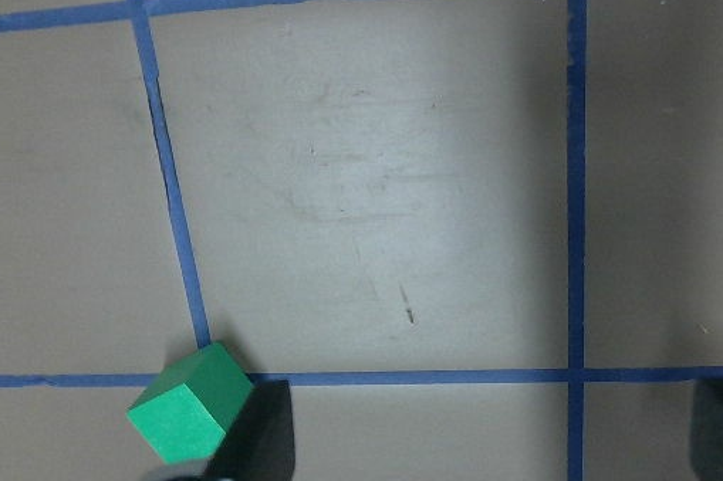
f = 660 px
**Question:** How much more forward travel do the fingers need to be level with the green cube (millimetres)? Answer in a sentence.
**Answer:** That'd be 208 mm.

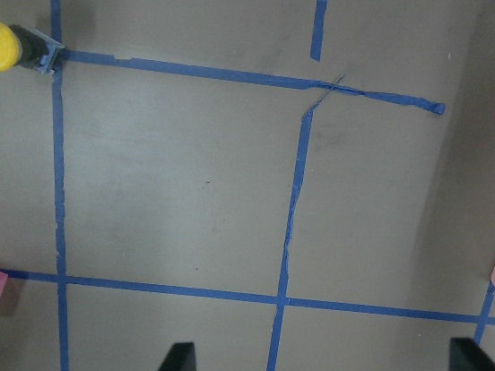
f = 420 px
**Question:** How much more forward travel do the fingers need to be level with the yellow cap (millimetres)? Answer in a sentence.
**Answer:** That'd be 173 mm.

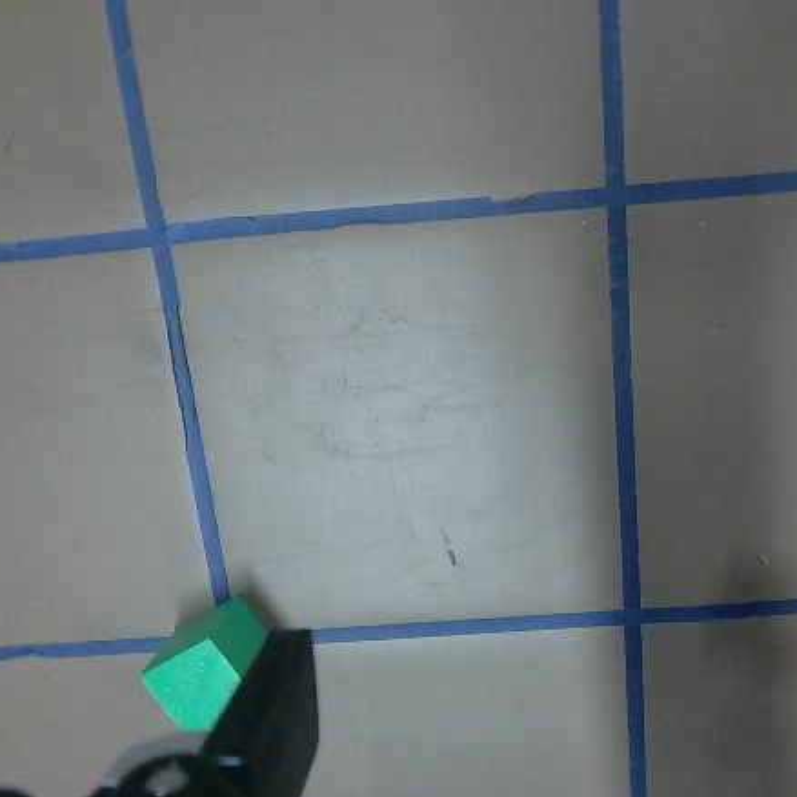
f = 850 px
**Question:** How much more forward travel do the fingers need to be level with the green cube (millimetres)? Answer in a sentence.
**Answer:** That'd be 266 mm.

